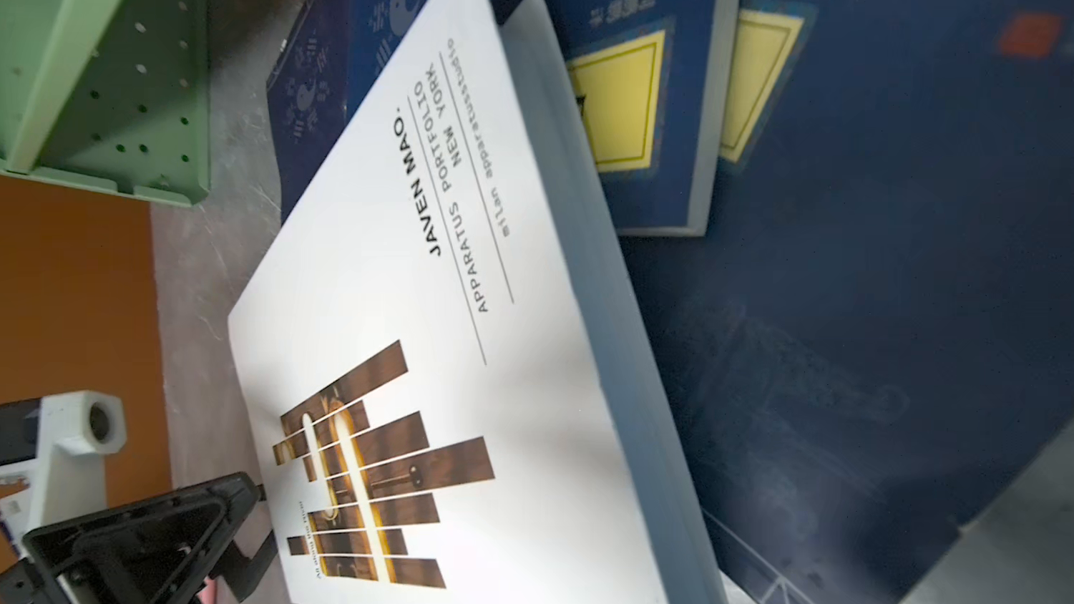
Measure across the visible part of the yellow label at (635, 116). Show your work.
Physical size ≈ 3.2 cm
Opposite edges: (614, 46), (650, 165)
Size in pixels = √((650 - 614)² + (165 - 46)²) = 124 px
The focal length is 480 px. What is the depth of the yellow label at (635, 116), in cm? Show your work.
Depth = focal length × physical size / size in pixels = 480 × 3.2 / 124 = 12.4 cm
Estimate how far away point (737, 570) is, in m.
0.128
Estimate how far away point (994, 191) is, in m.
0.086
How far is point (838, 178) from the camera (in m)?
0.104
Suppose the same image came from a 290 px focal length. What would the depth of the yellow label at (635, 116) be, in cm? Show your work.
Depth = focal length × physical size / size in pixels = 290 × 3.2 / 124 = 7.5 cm
